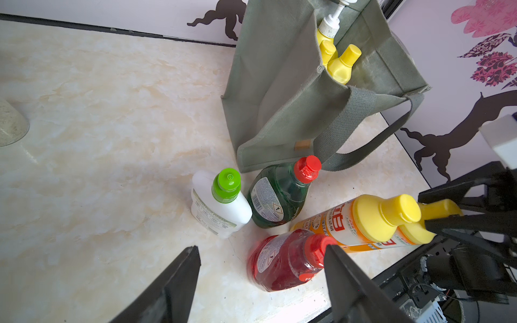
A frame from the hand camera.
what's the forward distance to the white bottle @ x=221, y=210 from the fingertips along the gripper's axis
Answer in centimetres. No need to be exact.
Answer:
9 centimetres
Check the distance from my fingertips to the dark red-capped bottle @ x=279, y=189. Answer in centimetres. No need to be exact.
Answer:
16 centimetres
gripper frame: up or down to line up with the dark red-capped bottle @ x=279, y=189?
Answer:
down
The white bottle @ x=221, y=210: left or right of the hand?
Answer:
left
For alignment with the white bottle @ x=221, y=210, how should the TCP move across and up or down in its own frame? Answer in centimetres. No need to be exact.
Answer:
left by 4 centimetres, down by 6 centimetres
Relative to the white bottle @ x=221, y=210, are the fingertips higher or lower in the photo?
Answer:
lower
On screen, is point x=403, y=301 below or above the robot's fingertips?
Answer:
below
